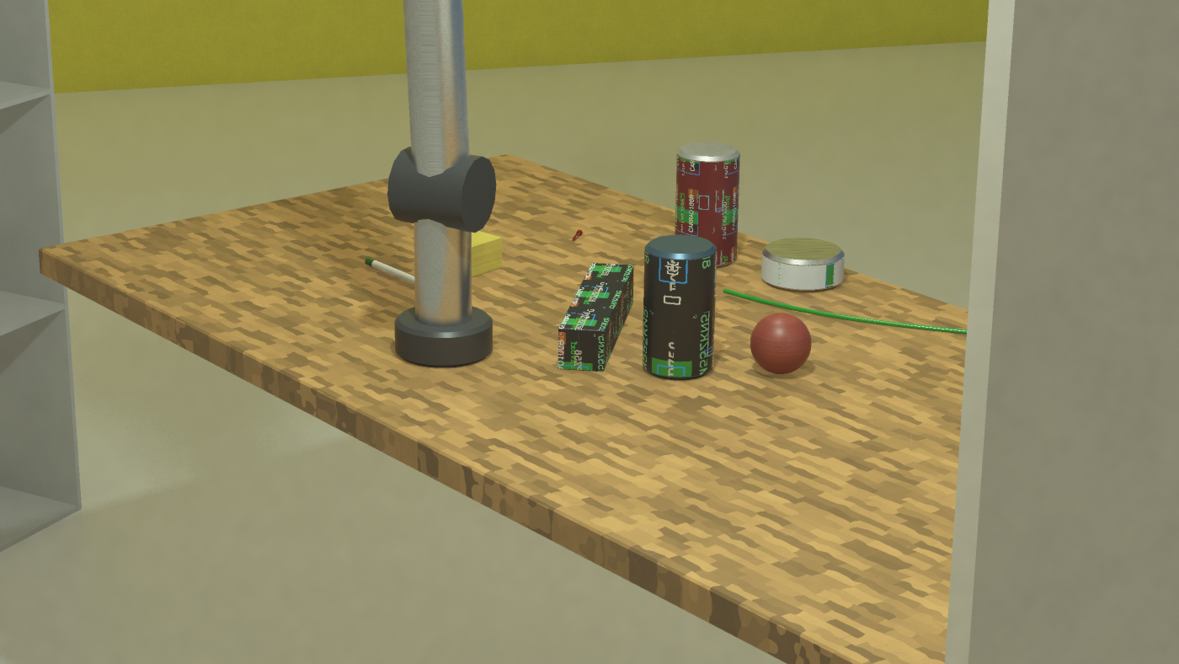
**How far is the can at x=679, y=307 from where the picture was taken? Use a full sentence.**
Looking through the camera, the can at x=679, y=307 is about 7 feet away.

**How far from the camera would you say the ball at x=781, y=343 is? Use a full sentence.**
As far as I can tell, the ball at x=781, y=343 is 7 feet from the camera.

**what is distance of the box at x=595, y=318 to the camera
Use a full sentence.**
From where the picture was taken, the box at x=595, y=318 is about 7 feet away.

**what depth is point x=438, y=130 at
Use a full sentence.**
The distance from the camera to point x=438, y=130 comes out to 7 feet.

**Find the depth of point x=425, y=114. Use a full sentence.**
Point x=425, y=114 has a depth from the camera of 7 feet.

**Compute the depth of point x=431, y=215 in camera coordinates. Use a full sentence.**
The z-distance from the camera to point x=431, y=215 is 7 feet.

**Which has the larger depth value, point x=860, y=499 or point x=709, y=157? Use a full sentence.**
Of point x=860, y=499 and point x=709, y=157, the one sitting further away is point x=709, y=157.

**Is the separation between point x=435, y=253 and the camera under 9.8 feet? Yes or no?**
yes

